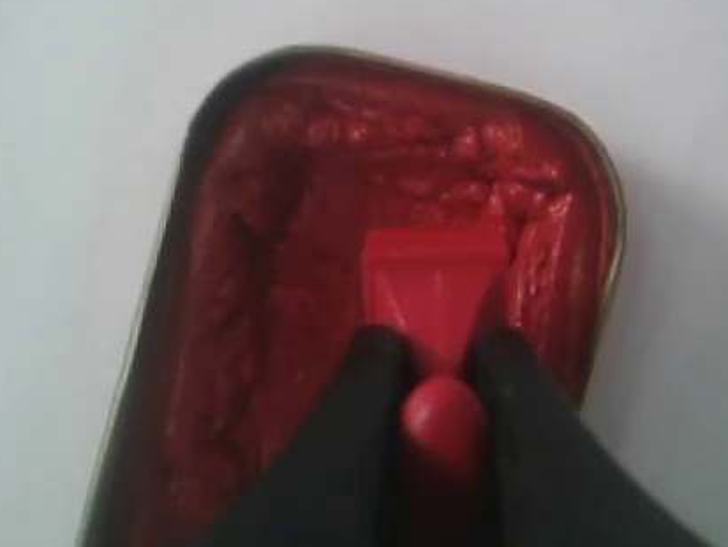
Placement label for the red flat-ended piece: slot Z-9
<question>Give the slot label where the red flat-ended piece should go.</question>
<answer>Slot Z-9</answer>
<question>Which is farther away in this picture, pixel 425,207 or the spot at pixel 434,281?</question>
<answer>Pixel 425,207 is the more distant one.</answer>
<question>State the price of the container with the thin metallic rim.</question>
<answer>Can't tell from the photo</answer>
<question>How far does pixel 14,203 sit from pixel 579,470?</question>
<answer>15.6 cm or so.</answer>
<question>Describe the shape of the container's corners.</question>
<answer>Rounded</answer>
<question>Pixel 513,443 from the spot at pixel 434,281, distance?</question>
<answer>Straight line: 3.1 cm.</answer>
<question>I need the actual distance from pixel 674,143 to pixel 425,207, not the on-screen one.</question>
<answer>Looks like 6.0 cm.</answer>
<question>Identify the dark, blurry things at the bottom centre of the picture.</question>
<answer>They are the dark fingers of the gripper.</answer>
